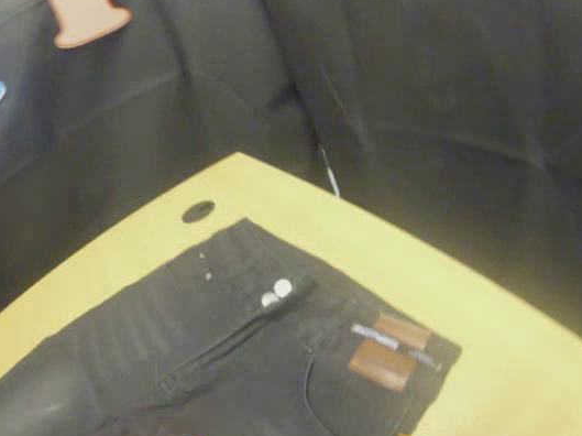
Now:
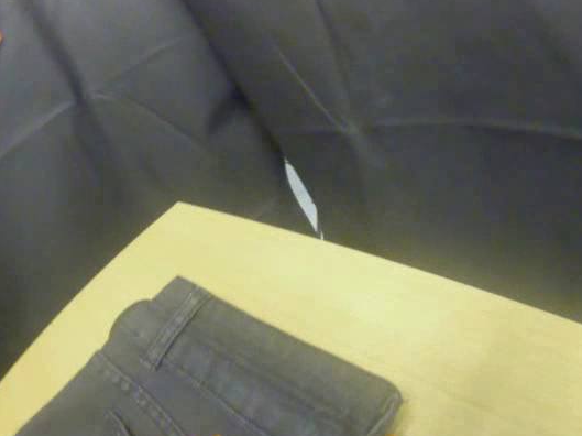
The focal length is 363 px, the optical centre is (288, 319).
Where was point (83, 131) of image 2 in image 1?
[176, 95]
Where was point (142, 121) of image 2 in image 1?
[221, 95]
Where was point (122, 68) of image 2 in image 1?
[213, 54]
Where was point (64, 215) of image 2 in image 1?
[152, 151]
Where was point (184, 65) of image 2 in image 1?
[259, 58]
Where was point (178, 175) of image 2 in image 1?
[240, 137]
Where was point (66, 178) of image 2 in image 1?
[158, 127]
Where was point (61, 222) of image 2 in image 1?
[148, 156]
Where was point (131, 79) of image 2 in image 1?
[218, 63]
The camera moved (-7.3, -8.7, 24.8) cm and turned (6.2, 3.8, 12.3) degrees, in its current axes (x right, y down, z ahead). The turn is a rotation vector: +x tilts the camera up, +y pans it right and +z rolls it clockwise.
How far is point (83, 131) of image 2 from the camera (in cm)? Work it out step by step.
Match in image 1: (176, 95)
Lens distortion: too large to triangulate
Depth by eye: about 47.7 cm
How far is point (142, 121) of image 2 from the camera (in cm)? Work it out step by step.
Match in image 1: (221, 95)
Lens distortion: too large to triangulate
Depth by eye: about 52.1 cm
